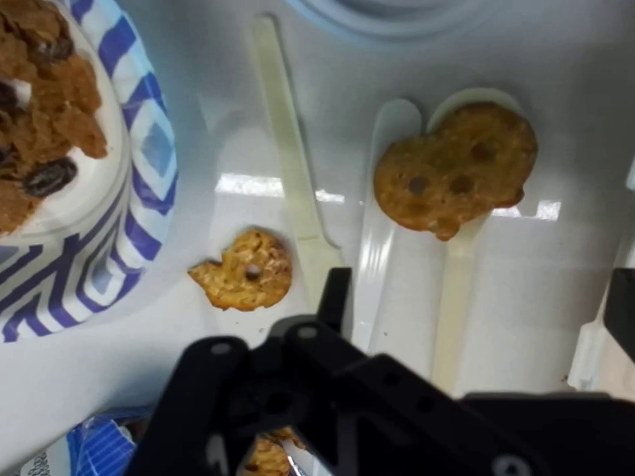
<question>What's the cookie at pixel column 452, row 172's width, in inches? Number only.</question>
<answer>1.4</answer>
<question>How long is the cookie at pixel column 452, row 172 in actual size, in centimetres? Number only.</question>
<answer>6.2</answer>
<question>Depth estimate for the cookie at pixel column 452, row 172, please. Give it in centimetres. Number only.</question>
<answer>17.9</answer>
